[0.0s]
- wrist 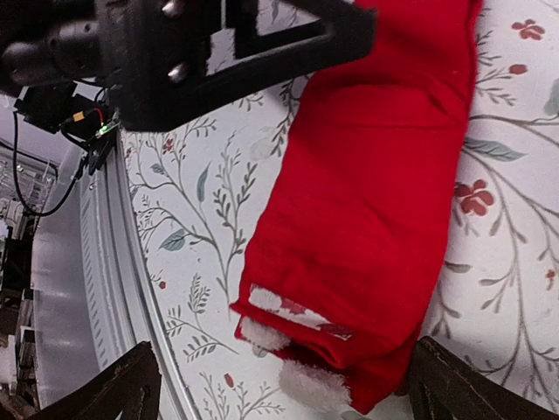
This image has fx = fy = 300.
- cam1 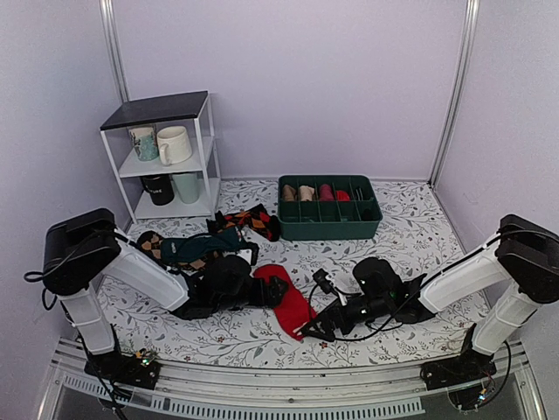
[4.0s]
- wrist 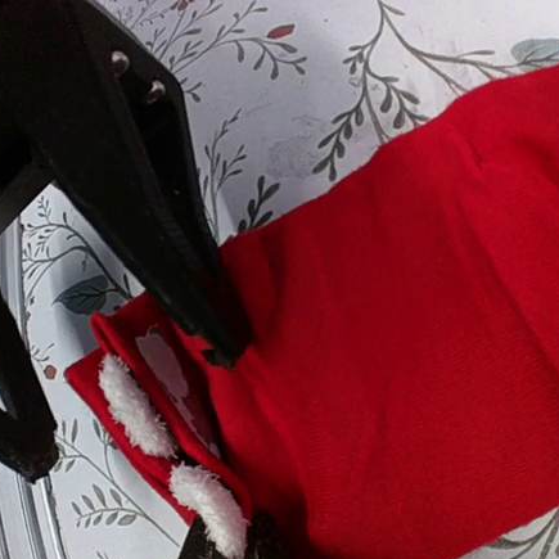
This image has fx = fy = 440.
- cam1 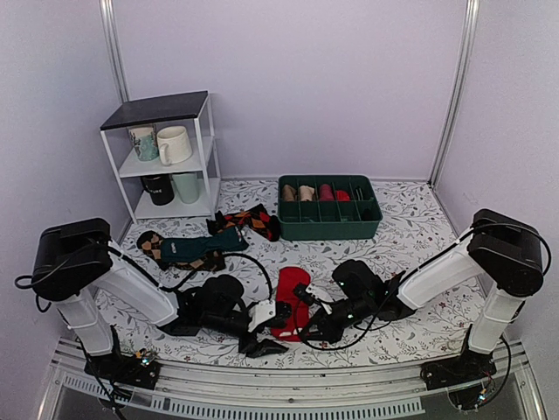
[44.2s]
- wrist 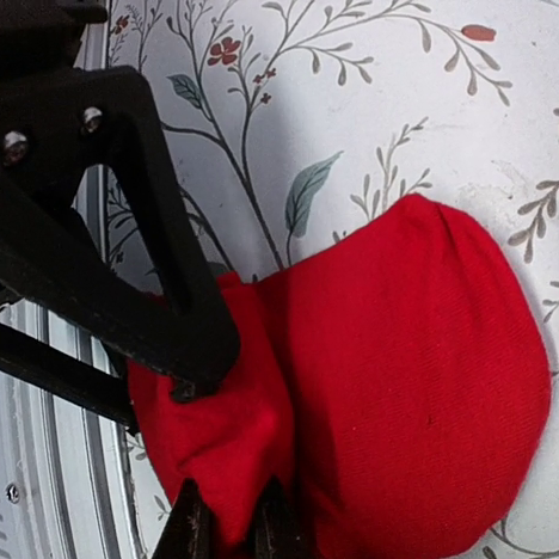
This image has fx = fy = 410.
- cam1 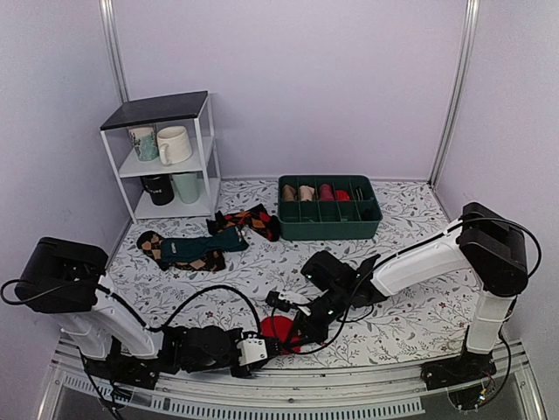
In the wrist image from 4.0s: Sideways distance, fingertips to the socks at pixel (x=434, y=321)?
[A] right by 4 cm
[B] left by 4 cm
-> A
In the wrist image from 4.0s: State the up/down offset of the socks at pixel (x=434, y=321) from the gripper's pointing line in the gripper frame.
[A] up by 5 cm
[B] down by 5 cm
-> A
